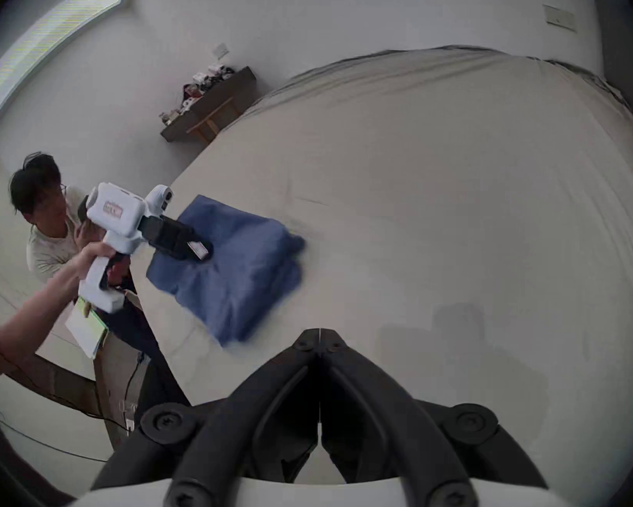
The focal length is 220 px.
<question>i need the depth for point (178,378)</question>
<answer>28.6cm</answer>
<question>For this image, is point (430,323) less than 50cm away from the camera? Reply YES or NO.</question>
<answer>YES</answer>
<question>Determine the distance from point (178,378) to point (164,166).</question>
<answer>224.6cm</answer>
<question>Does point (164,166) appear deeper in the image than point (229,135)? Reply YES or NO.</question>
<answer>YES</answer>
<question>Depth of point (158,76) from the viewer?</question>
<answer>130.1cm</answer>
